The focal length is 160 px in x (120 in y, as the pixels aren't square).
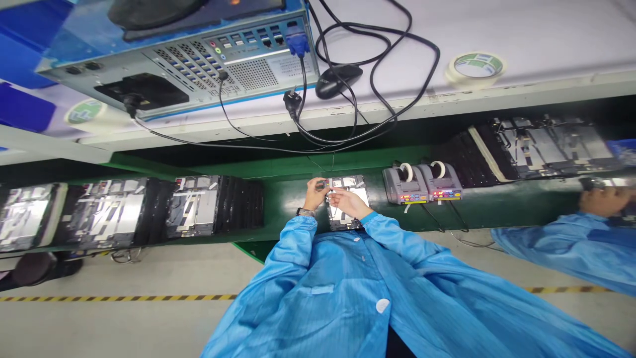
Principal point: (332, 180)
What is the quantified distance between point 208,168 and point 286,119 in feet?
1.922

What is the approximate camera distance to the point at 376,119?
32.4 cm

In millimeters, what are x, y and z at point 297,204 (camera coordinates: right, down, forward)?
(-164, 152, 738)

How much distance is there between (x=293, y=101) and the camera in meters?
0.304

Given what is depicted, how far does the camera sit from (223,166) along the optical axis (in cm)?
72.5

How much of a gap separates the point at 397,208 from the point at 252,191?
0.630 metres

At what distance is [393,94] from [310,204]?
1.400 feet

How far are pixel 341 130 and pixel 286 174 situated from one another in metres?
0.496

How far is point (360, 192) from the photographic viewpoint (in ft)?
1.824

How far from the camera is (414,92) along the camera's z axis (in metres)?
0.301

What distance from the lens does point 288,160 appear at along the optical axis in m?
0.758

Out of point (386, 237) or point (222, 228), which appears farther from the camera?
point (222, 228)

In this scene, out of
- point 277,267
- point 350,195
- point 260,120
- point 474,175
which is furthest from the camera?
point 474,175

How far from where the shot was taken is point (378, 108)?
30.4 centimetres

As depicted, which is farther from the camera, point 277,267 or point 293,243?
point 293,243

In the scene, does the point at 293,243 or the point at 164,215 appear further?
the point at 164,215

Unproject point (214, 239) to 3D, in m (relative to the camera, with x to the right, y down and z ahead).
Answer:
(-0.431, 0.287, 0.571)

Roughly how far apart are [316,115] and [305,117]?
23mm

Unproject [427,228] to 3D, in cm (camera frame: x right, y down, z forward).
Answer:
(40.5, 27.1, 65.8)

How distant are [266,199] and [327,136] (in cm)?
54.1

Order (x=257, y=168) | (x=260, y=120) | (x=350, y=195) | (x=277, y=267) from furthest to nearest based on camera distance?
(x=257, y=168), (x=350, y=195), (x=277, y=267), (x=260, y=120)

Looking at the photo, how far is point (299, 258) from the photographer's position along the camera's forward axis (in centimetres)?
39.1

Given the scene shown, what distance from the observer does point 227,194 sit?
1.689 ft
